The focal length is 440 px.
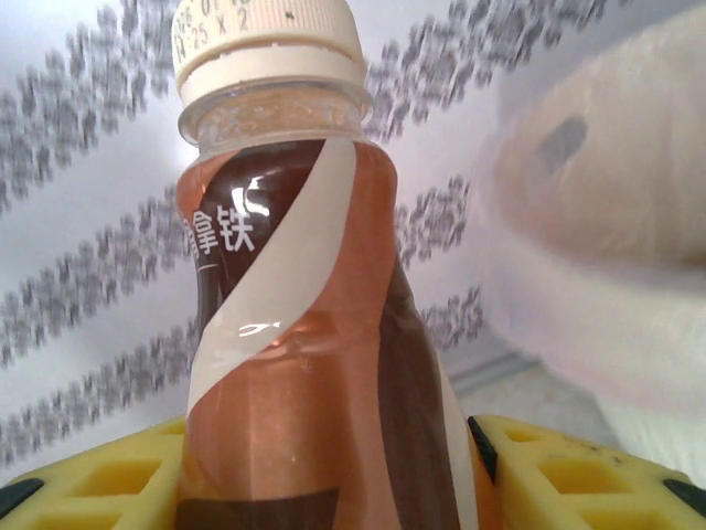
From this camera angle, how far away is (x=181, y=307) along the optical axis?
19.40 inches

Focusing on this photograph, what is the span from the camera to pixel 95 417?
593 mm

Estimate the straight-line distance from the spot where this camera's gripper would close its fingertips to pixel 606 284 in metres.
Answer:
0.119

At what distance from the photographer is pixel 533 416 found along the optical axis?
1.491ft

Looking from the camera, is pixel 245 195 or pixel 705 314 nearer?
pixel 245 195

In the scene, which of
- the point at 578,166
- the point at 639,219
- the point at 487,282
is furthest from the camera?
the point at 639,219

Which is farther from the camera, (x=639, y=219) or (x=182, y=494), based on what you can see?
(x=639, y=219)

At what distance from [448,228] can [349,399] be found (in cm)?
40.3

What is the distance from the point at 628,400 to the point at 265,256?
19.5 cm

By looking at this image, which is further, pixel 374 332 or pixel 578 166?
pixel 578 166

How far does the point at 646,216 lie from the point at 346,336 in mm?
388

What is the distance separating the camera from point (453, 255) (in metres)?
0.465

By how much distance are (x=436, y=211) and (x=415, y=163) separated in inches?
2.18

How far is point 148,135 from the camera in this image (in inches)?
15.17

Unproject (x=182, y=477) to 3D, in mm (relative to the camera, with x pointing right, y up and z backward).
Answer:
(-27, -32, -67)

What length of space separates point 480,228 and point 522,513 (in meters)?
0.191

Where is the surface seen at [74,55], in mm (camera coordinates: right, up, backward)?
(-226, 174, -348)

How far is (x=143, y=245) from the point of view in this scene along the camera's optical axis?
44.8 centimetres

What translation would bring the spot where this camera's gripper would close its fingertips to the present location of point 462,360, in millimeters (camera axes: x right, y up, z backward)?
(138, -79, -455)

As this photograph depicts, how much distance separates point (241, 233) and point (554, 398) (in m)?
0.477

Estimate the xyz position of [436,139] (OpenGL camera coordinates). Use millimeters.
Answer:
(76, 118, -395)

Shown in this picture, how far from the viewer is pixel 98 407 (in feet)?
1.909

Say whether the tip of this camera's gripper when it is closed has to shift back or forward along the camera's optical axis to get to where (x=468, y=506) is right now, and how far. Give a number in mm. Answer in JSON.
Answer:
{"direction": "back", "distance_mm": 28}

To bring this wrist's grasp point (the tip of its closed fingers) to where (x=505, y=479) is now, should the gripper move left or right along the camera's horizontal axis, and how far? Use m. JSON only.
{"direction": "right", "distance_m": 0.023}

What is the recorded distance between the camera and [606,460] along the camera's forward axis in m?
0.068

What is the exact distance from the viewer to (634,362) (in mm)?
165

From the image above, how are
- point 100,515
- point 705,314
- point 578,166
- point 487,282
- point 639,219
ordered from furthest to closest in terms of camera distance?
point 639,219
point 578,166
point 487,282
point 705,314
point 100,515
